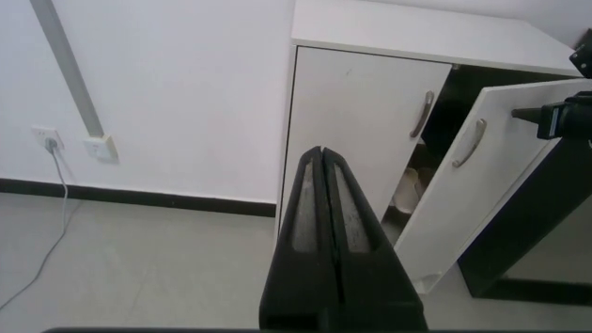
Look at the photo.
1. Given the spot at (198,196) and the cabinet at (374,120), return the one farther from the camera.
The spot at (198,196) is more distant.
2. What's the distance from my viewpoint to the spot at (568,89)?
It's about 51cm away.
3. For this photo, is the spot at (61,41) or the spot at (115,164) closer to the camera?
Pretty sure it's the spot at (61,41).
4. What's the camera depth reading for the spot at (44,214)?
It's 114cm away.
